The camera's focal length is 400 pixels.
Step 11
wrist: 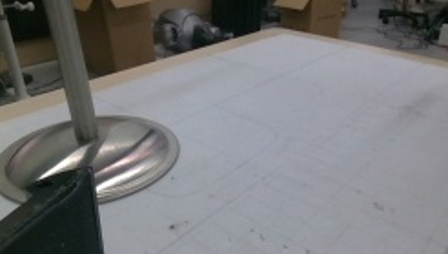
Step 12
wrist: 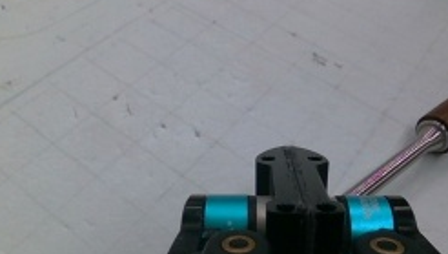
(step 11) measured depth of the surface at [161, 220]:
27 cm.
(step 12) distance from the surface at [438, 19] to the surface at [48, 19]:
21 cm.
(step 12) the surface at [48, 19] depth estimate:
20 cm.
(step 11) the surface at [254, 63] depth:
58 cm.
